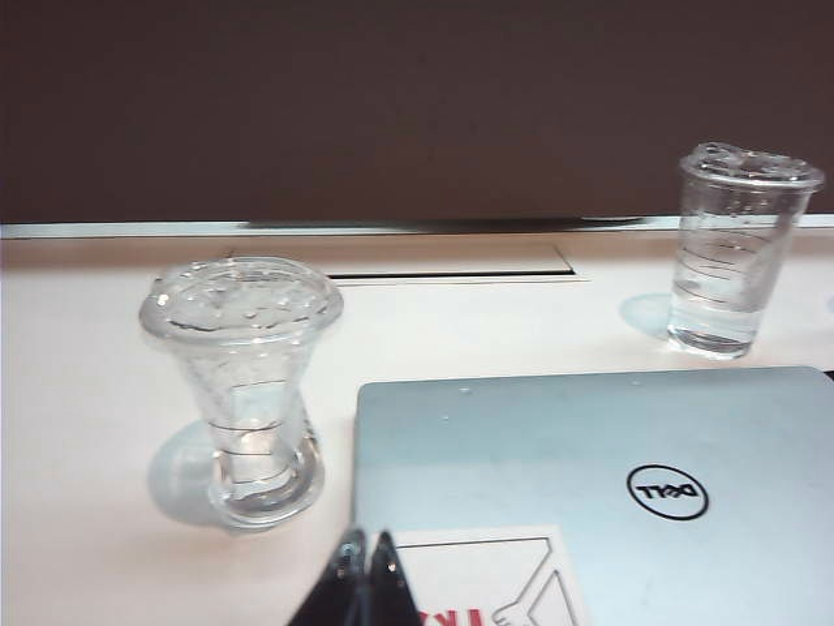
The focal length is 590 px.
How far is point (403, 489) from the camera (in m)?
0.32
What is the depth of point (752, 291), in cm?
45.5
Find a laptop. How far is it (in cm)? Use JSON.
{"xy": [684, 483], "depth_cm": 32.9}
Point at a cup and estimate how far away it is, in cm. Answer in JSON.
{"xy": [746, 196], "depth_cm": 42.0}
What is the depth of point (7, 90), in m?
0.64
